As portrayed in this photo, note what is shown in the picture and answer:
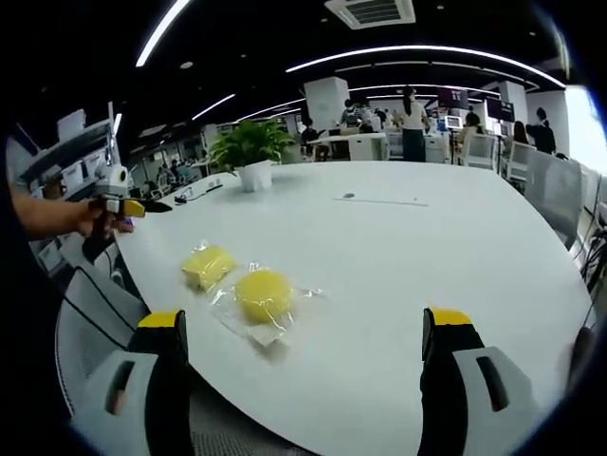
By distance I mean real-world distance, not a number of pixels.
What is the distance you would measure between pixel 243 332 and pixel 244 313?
33 millimetres

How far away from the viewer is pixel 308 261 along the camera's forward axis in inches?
14.43

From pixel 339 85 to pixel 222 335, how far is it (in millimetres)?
6017

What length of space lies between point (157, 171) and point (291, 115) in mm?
4801

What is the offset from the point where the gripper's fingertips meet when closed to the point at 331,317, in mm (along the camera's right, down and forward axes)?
(24, 68, 117)

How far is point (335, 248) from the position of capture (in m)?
0.388

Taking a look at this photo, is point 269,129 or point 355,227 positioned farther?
point 269,129

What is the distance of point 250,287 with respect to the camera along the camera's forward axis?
10.46 inches

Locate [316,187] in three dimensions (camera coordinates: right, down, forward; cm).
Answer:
(4.5, -14.6, 77.8)

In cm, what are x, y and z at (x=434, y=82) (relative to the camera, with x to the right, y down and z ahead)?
(391.9, -430.0, 390.1)

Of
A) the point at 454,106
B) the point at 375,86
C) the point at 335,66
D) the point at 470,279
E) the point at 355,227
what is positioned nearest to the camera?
the point at 470,279

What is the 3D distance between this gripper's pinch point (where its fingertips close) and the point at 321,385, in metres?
0.118

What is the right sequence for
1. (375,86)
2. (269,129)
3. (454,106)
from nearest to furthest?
(269,129)
(454,106)
(375,86)

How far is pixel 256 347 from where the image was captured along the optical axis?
21.6 cm

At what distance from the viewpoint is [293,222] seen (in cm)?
52.7

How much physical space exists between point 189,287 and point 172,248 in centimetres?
25.1

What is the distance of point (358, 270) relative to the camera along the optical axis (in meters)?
0.320

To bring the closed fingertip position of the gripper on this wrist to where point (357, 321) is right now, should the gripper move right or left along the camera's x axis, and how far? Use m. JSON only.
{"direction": "right", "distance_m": 0.056}

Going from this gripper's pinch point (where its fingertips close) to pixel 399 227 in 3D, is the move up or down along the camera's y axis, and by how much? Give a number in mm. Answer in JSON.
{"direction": "up", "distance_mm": 49}

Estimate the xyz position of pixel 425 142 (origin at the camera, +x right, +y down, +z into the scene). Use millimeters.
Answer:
(1788, -1214, 2404)

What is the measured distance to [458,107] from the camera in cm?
202.8

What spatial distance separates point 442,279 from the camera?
25.1 centimetres

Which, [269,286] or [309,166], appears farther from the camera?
[309,166]

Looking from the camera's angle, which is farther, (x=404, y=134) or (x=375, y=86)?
(x=375, y=86)

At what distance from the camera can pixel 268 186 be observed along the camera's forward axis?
916 millimetres

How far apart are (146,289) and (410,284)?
0.544 metres

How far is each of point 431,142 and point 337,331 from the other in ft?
10.377
